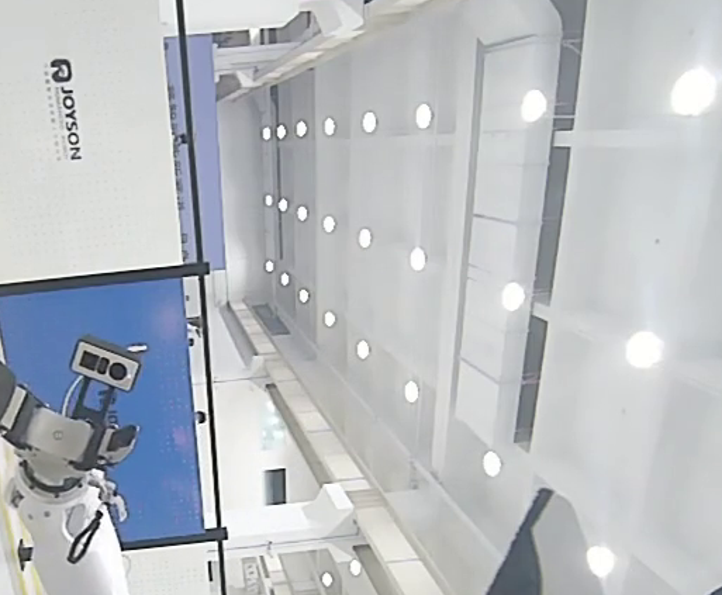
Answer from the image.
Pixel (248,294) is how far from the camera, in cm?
795.4 centimeters
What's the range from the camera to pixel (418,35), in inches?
265.1 inches
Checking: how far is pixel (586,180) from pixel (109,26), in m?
3.622 meters
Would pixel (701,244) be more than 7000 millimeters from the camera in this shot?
no
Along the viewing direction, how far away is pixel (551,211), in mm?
5800 millimeters
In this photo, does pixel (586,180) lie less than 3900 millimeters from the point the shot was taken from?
no
